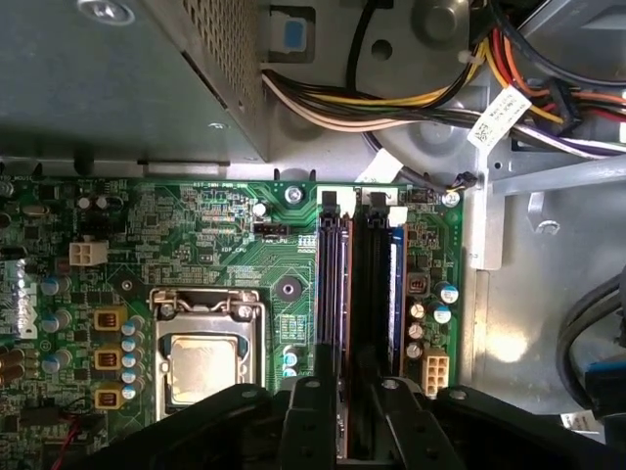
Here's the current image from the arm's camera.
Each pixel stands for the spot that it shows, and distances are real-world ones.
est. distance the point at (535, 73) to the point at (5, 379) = 27 cm.
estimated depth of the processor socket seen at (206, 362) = 18 cm.
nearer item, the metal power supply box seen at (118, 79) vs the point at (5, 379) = The metal power supply box seen at (118, 79).
